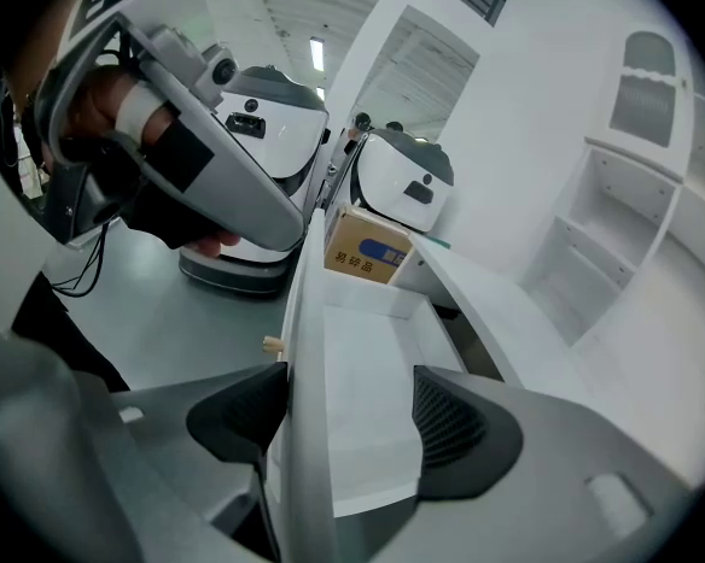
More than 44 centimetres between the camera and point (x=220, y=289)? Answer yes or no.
yes
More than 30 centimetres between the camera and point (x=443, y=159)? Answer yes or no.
yes
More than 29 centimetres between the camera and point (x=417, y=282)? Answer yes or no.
yes
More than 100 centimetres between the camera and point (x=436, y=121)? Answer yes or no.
yes
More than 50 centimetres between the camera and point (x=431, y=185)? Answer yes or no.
yes
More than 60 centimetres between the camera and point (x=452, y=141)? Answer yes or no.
yes
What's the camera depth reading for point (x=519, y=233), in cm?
59.5 centimetres
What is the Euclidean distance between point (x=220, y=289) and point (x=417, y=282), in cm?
94.7 centimetres
